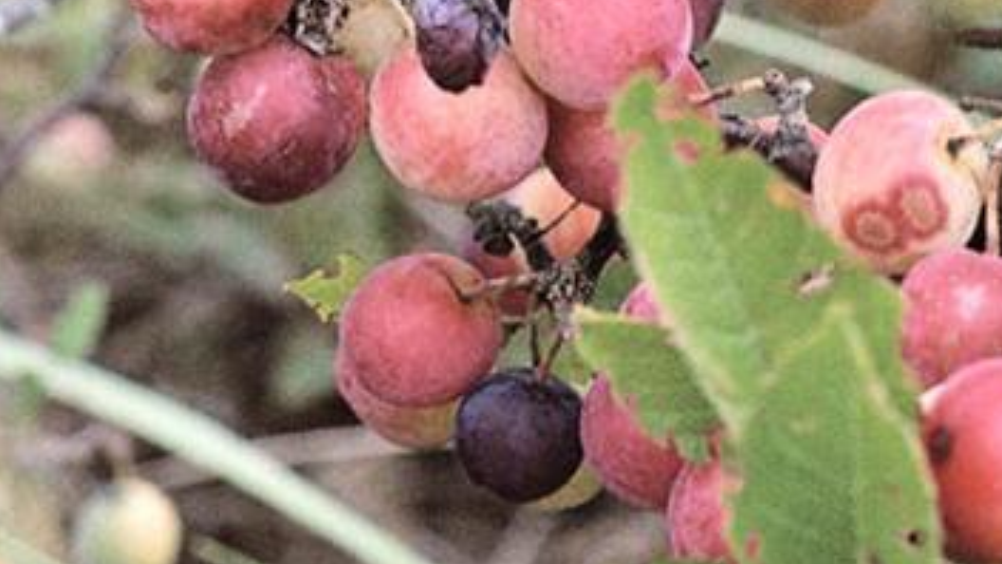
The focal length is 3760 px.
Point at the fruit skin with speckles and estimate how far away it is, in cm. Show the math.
Position in the image: (898, 180)
Edge pixels: (883, 272), (909, 92)
Span in pixels = sqrt((909 - 883)**2 + (272 - 92)**2) = 182 px
Physical span ~ 1.9 cm
Distance from the camera = focal length * physical span / span in pixels = 3760 * 1.9 / 182 = 39.3 cm
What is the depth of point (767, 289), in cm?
34.5
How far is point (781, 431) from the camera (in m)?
0.333
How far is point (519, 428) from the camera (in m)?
0.431
